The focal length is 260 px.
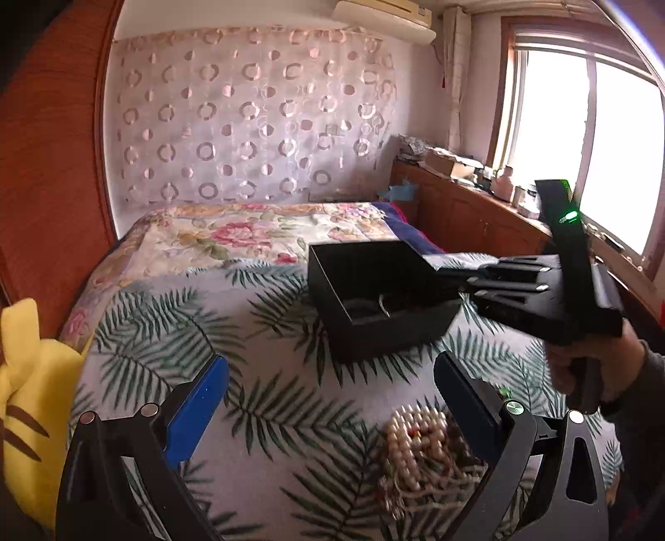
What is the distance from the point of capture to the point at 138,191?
59.49 inches

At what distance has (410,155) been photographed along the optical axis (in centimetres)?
193.7

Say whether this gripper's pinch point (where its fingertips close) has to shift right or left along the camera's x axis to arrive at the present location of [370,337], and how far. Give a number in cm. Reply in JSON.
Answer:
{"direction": "right", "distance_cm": 3.2}

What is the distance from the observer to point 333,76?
1.516 meters

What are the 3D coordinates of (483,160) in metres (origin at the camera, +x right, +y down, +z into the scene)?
(1.212, -0.984, 1.617)

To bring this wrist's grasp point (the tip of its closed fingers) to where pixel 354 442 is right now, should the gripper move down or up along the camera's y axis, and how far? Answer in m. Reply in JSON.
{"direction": "down", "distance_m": 0.086}

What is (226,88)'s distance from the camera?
4.395 feet

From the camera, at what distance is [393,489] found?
128 mm

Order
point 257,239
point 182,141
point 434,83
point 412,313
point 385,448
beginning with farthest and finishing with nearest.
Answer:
point 434,83 > point 182,141 > point 257,239 > point 412,313 > point 385,448

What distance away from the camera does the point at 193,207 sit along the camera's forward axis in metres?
1.167

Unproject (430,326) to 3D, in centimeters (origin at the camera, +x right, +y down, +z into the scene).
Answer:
(9.7, 4.2, 23.6)

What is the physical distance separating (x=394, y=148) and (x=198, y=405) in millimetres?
2396

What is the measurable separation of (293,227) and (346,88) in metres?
1.380

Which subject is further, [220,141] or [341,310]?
[220,141]

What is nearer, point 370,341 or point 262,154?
point 370,341

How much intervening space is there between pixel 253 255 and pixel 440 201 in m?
1.393

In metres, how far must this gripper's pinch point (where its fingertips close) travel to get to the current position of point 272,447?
0.099

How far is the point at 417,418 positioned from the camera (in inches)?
7.12

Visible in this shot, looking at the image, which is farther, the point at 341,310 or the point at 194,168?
the point at 194,168

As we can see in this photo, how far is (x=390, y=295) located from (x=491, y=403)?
0.791 ft

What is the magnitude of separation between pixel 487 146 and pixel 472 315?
1974mm

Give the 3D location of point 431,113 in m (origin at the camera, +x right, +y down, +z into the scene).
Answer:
(0.932, -1.592, 1.883)

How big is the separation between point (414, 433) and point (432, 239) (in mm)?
1810

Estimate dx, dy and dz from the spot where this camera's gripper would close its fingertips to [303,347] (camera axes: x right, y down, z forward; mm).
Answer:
(-28, 27, 110)

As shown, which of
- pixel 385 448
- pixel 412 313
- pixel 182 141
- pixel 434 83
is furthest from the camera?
pixel 434 83

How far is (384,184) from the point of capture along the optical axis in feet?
7.173

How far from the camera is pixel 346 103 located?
167.6 centimetres
